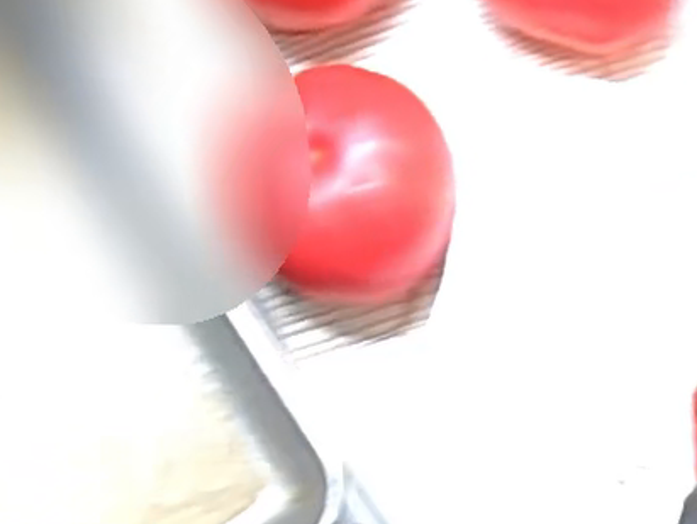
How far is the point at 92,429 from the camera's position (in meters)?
0.316

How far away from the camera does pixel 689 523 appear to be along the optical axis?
0.270 m

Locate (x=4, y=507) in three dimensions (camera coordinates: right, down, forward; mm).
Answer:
(-94, 69, 313)

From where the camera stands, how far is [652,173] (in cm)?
42.4

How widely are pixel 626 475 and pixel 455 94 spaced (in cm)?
16.8

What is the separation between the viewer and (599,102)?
426 mm

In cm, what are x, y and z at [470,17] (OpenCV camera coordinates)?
(5.3, -10.6, 45.9)

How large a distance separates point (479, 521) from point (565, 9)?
7.75 inches

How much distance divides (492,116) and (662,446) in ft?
0.487

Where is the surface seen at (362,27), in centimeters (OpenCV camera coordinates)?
(0.7, -10.0, 46.2)

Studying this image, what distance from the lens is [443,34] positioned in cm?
46.0

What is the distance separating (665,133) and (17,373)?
0.258 m

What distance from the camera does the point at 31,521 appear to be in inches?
12.21

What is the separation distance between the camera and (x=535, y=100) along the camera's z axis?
0.428m

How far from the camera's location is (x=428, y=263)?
0.399 metres

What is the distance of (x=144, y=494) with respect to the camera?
1.000 ft
